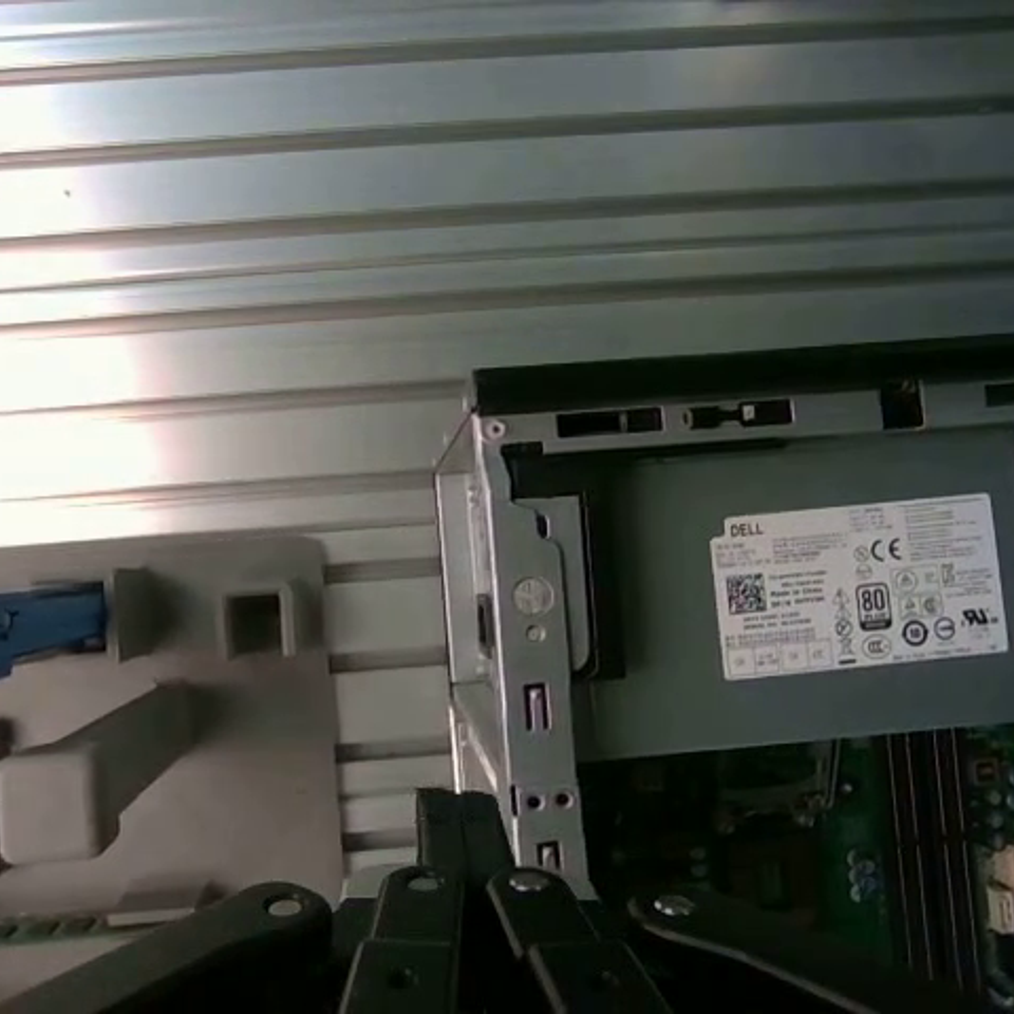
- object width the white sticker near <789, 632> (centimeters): 4
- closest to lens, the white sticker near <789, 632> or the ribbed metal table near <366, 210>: white sticker
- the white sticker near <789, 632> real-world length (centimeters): 8
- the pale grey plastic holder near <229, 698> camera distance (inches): 14
